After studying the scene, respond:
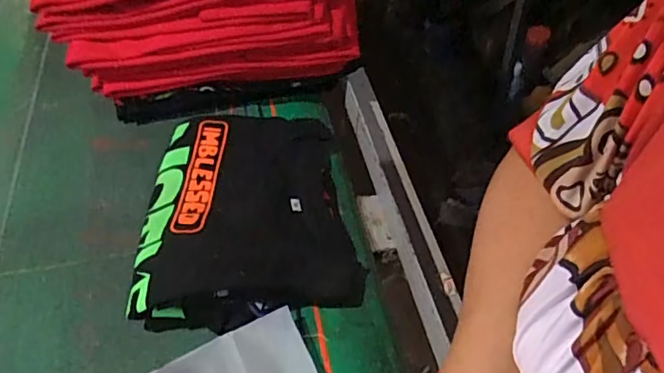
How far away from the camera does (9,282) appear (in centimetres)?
47.6

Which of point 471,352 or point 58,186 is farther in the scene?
point 58,186

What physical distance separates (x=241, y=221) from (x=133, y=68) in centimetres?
21.4

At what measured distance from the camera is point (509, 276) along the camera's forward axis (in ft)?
1.114

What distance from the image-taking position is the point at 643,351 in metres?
0.237

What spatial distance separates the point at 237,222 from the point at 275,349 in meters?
0.121

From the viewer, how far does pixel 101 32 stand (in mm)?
553

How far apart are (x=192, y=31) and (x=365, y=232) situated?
26.6 centimetres

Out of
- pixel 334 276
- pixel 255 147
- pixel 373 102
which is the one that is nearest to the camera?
pixel 334 276

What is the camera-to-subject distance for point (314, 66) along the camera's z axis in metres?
0.586

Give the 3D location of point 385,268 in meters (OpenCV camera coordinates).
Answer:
(0.047, 0.072, 0.484)

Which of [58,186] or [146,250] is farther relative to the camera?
[58,186]

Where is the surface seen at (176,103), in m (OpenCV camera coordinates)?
(-0.171, -0.092, 0.600)

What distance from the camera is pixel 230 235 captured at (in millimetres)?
466

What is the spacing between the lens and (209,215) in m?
0.472

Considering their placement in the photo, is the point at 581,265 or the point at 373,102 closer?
the point at 581,265

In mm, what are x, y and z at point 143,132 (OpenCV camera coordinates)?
(-208, -59, 596)

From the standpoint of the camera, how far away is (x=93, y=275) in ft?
1.572

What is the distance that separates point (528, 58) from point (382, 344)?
1.452 meters

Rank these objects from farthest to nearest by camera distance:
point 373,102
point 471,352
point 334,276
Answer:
point 373,102
point 334,276
point 471,352

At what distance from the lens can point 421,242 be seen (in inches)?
19.30

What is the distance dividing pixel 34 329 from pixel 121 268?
83 mm

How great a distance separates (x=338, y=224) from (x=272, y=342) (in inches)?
5.34
